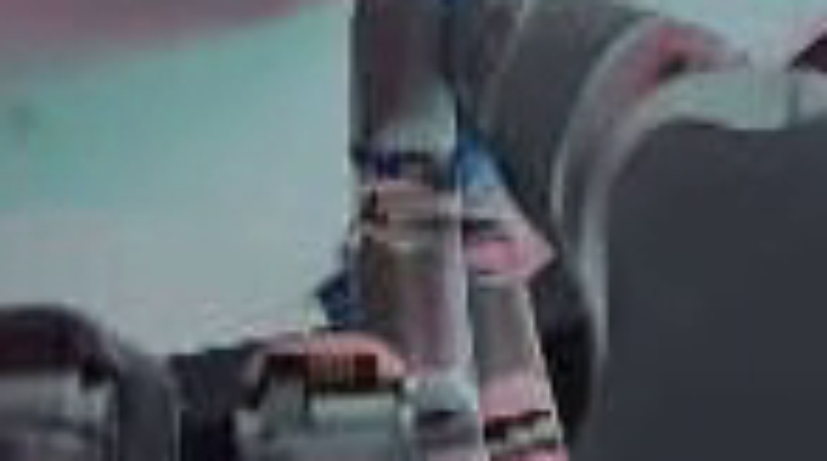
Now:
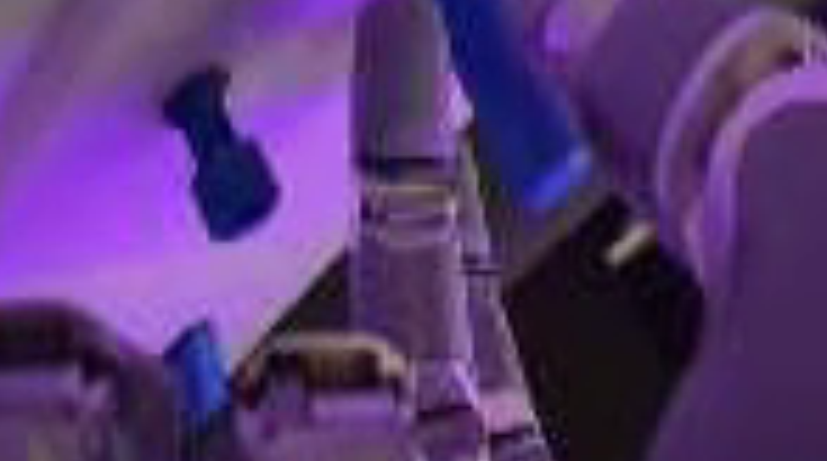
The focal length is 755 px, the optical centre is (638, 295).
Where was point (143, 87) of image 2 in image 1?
out of view
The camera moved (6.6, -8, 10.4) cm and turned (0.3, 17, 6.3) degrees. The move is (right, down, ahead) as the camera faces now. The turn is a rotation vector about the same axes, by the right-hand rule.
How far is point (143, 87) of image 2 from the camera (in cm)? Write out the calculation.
Match in image 1: out of view, so can't triangulate
Depth by eye ≈ 9.9 cm
